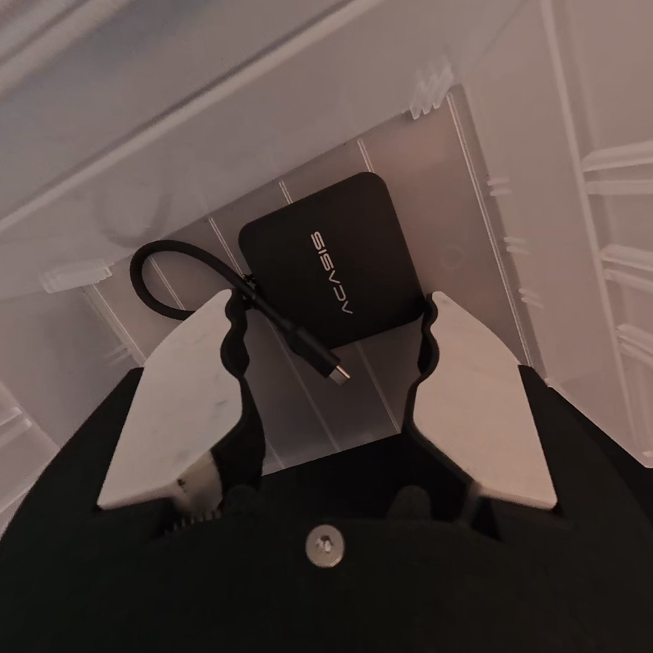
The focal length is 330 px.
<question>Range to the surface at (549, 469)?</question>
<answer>Approximately 6 centimeters.</answer>
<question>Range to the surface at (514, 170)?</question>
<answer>Approximately 11 centimeters.</answer>
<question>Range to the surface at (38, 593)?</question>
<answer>Approximately 5 centimeters.</answer>
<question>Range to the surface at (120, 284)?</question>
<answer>Approximately 16 centimeters.</answer>
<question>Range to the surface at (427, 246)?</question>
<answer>Approximately 14 centimeters.</answer>
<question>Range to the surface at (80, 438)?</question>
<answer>Approximately 7 centimeters.</answer>
